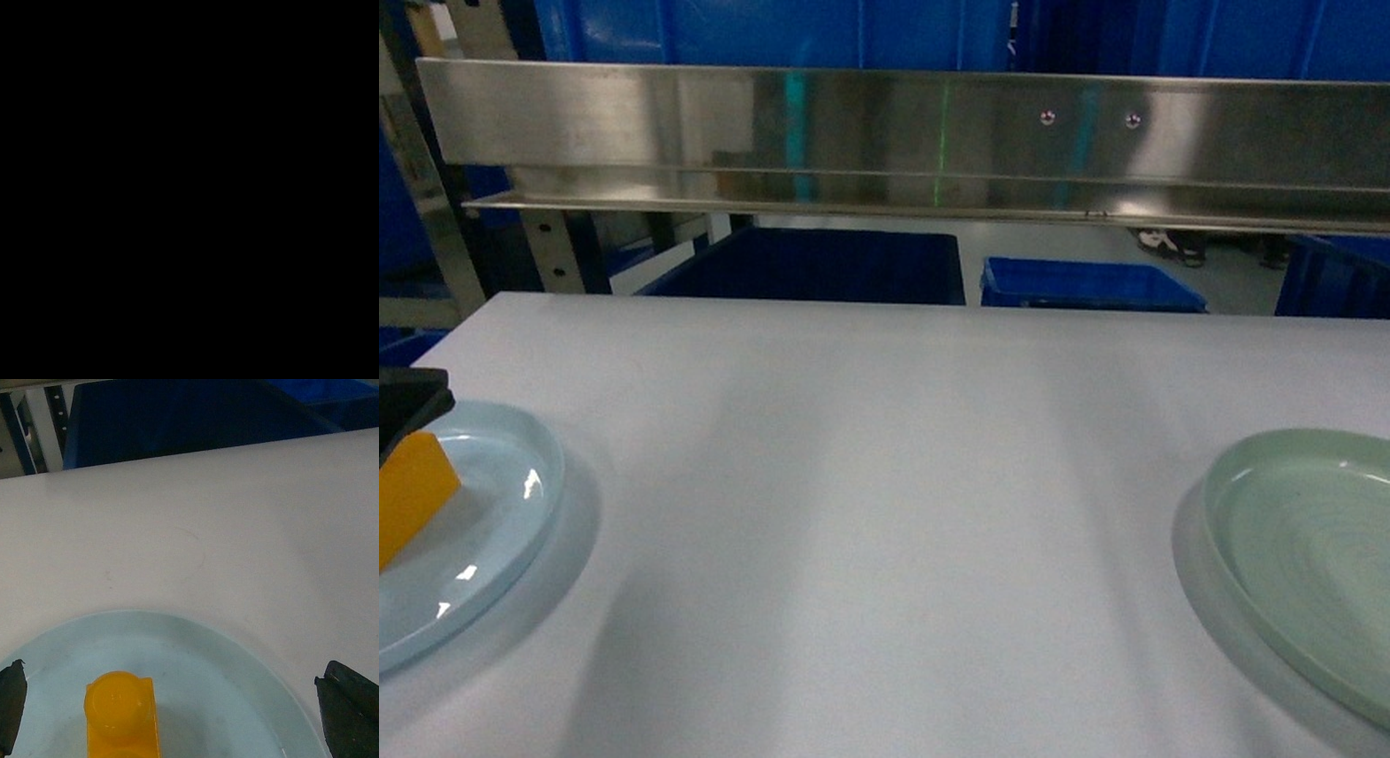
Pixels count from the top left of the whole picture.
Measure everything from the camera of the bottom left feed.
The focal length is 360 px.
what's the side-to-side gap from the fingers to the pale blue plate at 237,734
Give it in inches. Right 1.7 inches.
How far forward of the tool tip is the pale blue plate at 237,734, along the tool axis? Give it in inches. 1.8 inches.
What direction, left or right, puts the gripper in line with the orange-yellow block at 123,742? Left.
